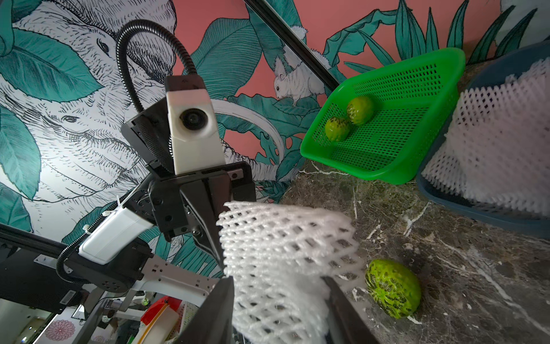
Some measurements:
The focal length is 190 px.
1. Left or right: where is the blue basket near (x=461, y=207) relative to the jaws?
Right
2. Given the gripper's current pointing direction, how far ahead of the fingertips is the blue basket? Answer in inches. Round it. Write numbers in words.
Six inches
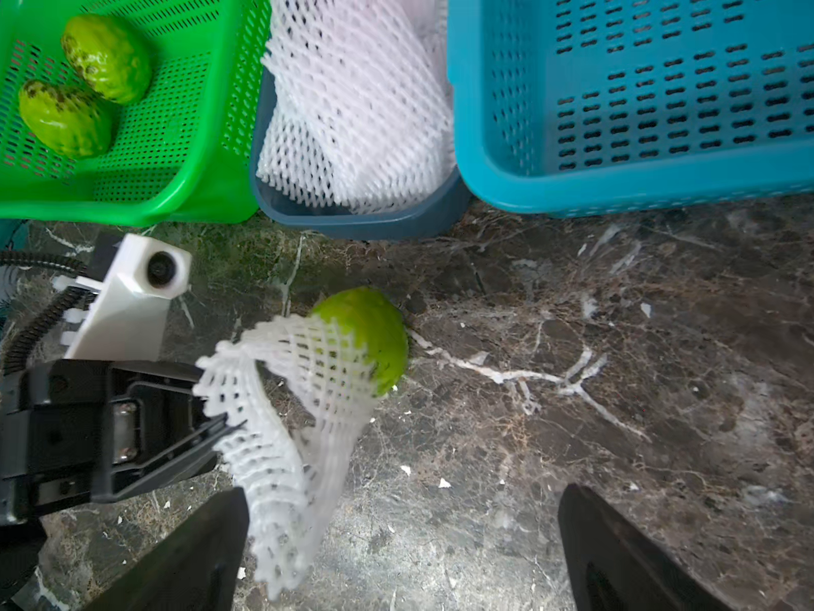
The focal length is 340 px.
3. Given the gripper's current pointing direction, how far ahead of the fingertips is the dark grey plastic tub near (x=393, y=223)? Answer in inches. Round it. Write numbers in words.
Six inches
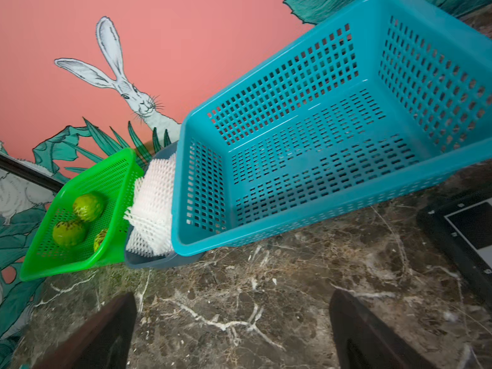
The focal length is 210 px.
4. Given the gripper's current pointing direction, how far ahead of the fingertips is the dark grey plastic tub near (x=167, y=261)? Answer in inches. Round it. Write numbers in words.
Seven inches
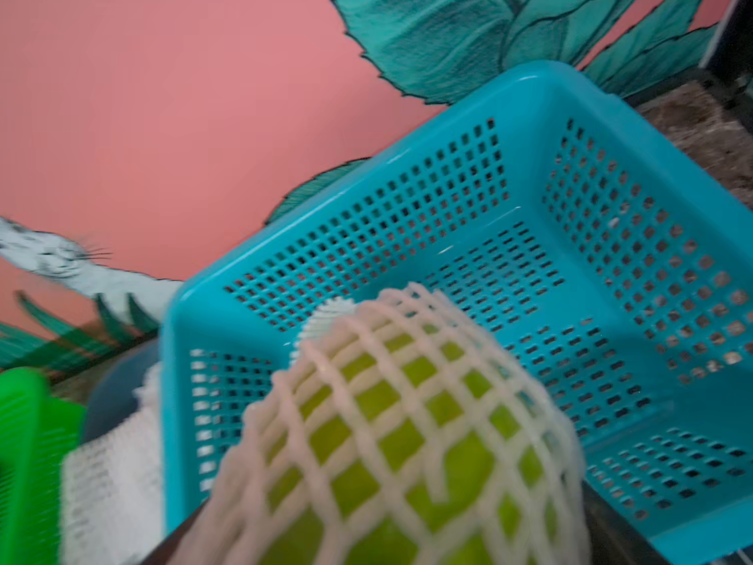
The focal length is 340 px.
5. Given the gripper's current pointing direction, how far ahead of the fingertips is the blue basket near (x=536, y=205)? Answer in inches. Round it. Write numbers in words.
Nine inches
